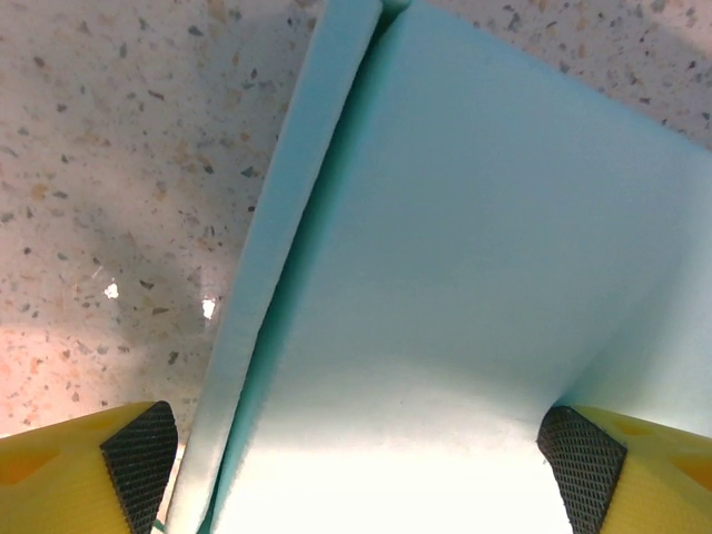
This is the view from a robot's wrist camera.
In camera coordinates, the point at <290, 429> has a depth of 3.6 inches.
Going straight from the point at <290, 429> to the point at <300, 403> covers 0.3 inches.
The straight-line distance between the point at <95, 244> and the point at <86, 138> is 0.9 inches.
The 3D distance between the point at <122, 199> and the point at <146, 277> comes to 0.8 inches.
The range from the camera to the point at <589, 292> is 3.7 inches.
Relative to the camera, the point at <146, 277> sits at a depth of 4.1 inches.
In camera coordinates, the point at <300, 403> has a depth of 3.5 inches.
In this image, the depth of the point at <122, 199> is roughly 3.8 inches.
